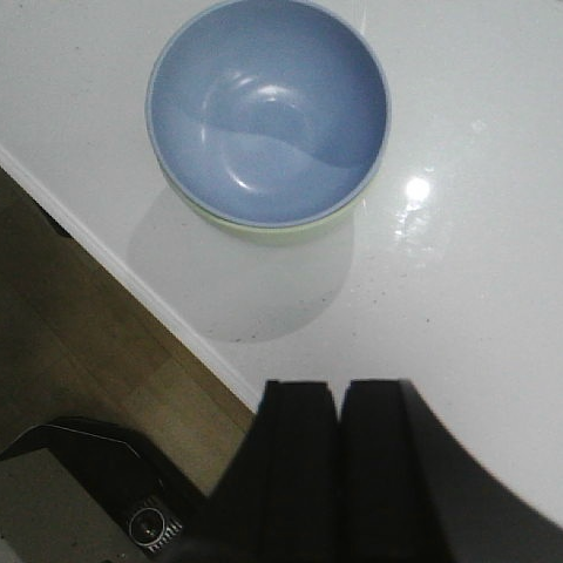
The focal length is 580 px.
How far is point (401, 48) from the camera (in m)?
0.44
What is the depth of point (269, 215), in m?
0.35
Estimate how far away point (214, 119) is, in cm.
36.2
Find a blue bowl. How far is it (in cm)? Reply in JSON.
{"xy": [268, 106], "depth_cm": 37.5}
